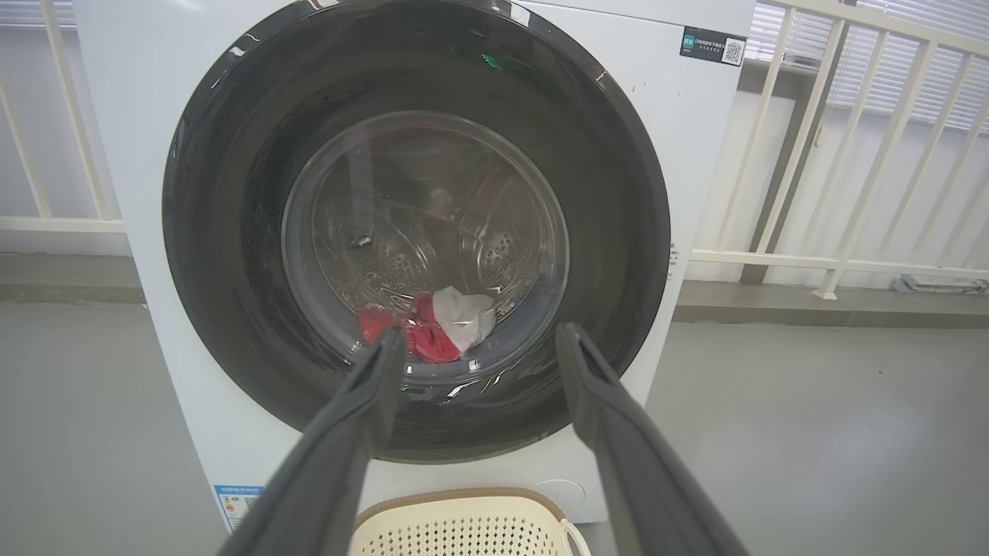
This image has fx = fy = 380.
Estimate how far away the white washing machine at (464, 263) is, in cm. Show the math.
Real size ≈ 57.7 cm
Opposite edges: (136, 263), (684, 263)
Apparent size = 684 - 136 = 548 px
Distance = focal length × real size / apparent size = 380 × 57.7 / 548 = 40.0 cm
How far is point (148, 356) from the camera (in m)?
0.908
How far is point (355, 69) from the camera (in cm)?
30.2
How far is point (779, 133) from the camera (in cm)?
131.8
